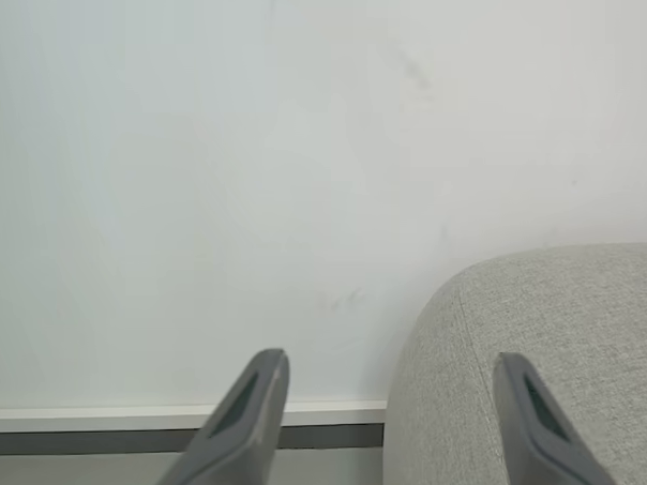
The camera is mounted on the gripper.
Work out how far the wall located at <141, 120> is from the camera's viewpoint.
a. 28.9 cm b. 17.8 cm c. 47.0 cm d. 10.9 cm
c
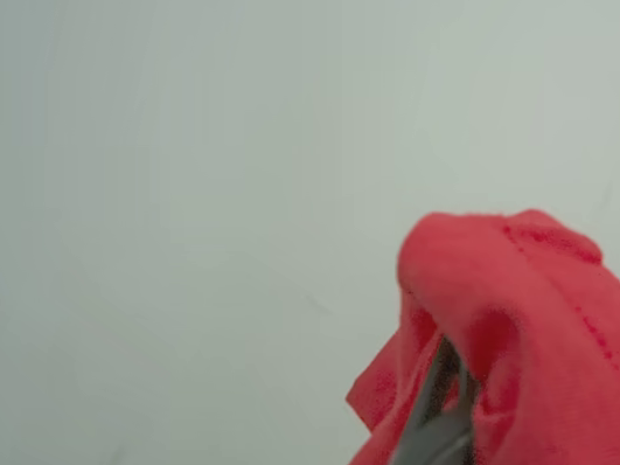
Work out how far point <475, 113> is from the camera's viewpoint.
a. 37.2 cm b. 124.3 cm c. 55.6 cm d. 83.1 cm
c
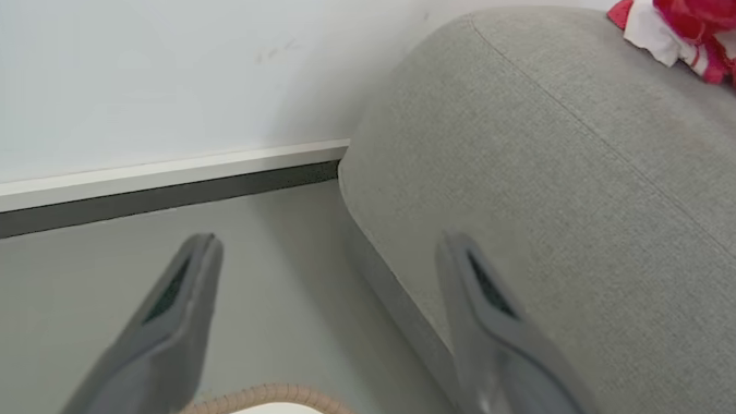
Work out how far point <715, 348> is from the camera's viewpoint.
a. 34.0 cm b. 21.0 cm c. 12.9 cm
a
